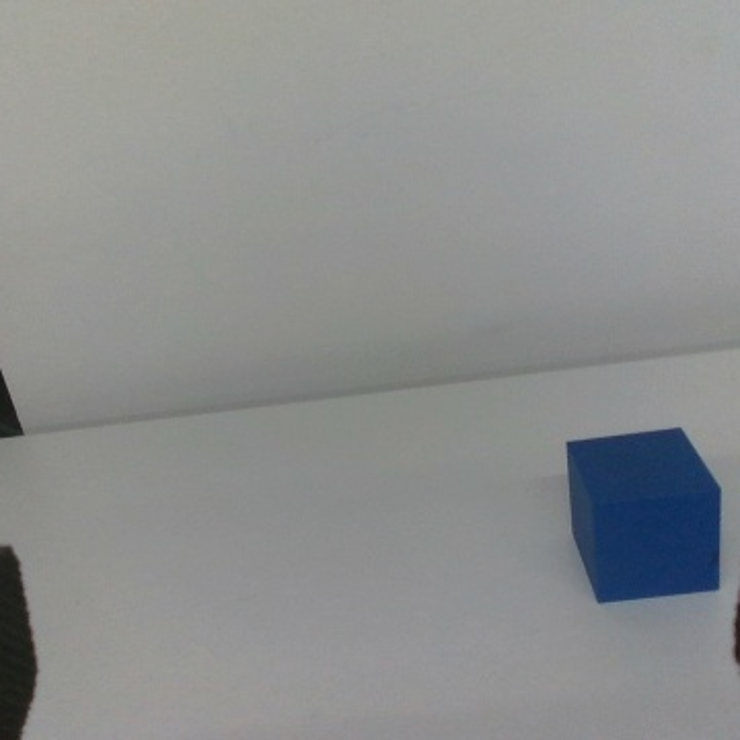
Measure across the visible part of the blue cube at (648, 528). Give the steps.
True size ≈ 6.7 cm
Endpoints: (637, 434), (657, 596)
Size in the image = √((657 - 637)² + (596 - 434)²) = 163 px
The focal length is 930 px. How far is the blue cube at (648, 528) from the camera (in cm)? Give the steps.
Distance = focal length × true size / size in the image = 930 × 6.7 / 163 = 38.2 cm
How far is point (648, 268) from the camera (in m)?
0.609
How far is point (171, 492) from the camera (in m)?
0.523
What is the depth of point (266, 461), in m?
0.540
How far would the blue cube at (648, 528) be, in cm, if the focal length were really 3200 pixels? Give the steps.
Distance = focal length × true size / size in the image = 3200 × 6.7 / 163 = 131.5 cm
